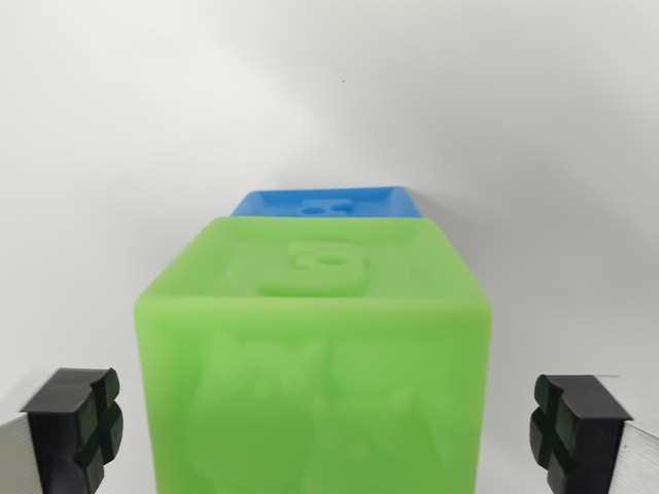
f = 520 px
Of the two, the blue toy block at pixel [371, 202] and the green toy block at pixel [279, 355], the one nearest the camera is the green toy block.
